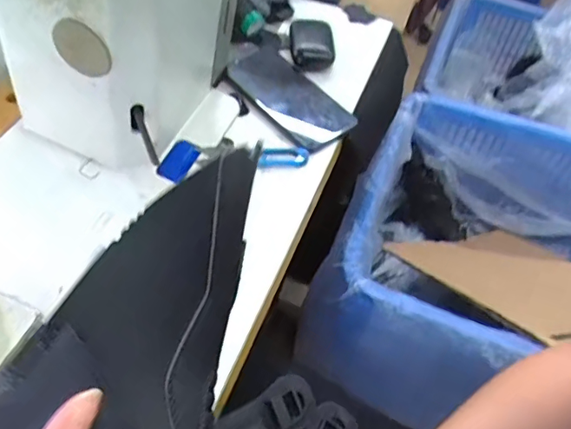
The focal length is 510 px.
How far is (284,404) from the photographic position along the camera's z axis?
341 mm

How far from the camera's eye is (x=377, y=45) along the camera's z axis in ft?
2.38

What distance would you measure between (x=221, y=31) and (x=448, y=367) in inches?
20.86

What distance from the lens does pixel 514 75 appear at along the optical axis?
166.5 centimetres

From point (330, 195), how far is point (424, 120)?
235 mm

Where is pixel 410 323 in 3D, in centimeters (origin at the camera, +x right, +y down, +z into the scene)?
(15.7, 13.7, 64.1)

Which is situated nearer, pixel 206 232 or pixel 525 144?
pixel 206 232

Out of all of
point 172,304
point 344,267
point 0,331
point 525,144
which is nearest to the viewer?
point 172,304

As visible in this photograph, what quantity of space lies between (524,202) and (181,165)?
80.3 cm

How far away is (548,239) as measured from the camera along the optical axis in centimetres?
106.0

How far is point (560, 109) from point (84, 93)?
1.02 meters

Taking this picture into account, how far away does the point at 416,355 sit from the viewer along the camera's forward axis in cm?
71.7

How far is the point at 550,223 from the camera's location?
41.20 inches

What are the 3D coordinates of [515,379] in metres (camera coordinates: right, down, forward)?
(0.178, 0.127, 0.395)

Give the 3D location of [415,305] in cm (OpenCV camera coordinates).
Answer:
(16.5, 11.5, 64.9)

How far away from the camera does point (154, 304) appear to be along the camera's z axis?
0.27 m

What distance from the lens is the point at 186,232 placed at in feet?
0.91

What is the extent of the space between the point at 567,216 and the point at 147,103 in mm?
908

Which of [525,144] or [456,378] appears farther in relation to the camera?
[525,144]

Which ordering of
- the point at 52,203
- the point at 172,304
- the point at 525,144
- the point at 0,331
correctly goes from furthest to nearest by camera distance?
the point at 525,144, the point at 52,203, the point at 0,331, the point at 172,304

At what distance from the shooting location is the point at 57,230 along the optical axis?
0.46 m

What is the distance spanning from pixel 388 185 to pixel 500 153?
1.170 feet

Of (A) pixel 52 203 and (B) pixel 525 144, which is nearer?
(A) pixel 52 203
